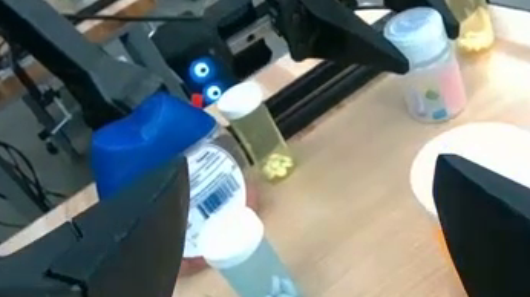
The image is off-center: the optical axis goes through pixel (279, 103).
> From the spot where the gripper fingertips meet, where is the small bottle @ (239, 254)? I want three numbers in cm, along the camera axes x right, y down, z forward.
(-2.4, 4.2, 8.0)
